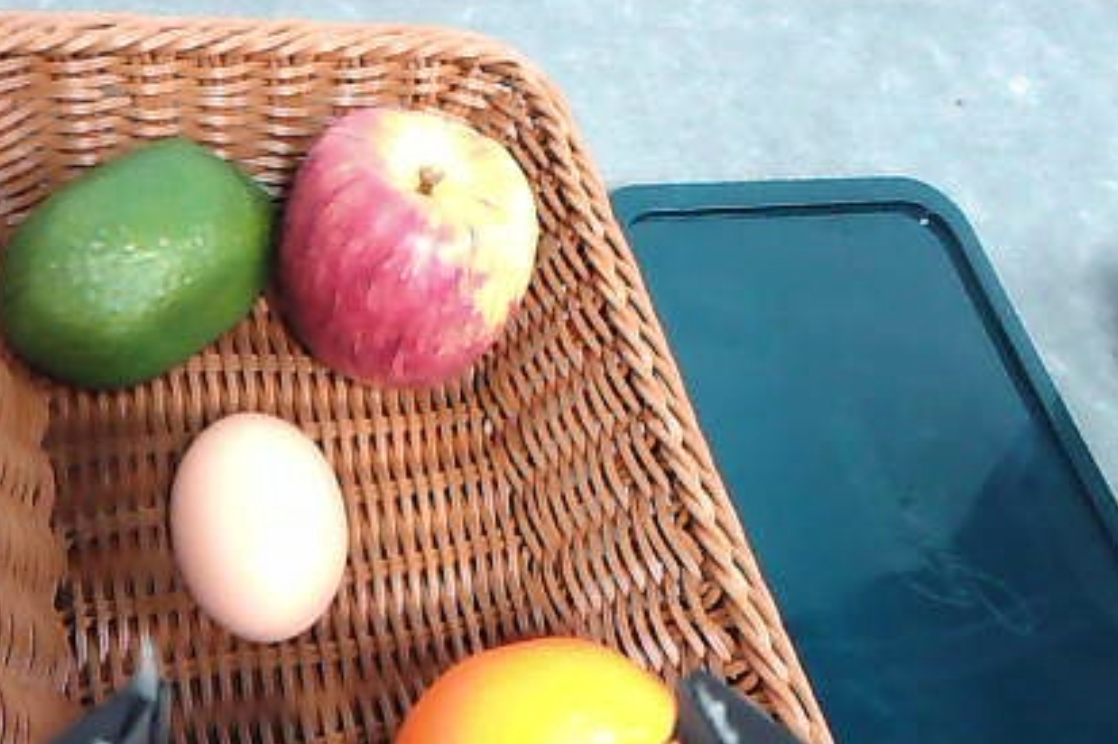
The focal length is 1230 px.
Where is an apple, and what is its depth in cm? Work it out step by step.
Position in the image: (407, 244)
Edges: (341, 371), (464, 124)
Size in pixels = √((464 − 341)² + (371 − 124)²) = 276 px
Physical size ≈ 7.7 cm
Distance = focal length × physical size / size in pixels = 1230 × 7.7 / 276 = 34.3 cm
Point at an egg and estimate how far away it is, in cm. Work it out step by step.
Position in the image: (255, 499)
Edges: (259, 415), (259, 639)
Size in pixels = 639 − 415 = 224 px
Physical size ≈ 5.7 cm
Distance = focal length × physical size / size in pixels = 1230 × 5.7 / 224 = 31.3 cm
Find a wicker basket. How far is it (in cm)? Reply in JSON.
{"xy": [540, 493], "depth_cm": 35.7}
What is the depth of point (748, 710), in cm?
11.6
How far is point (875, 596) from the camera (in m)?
0.394
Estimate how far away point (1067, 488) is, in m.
0.441
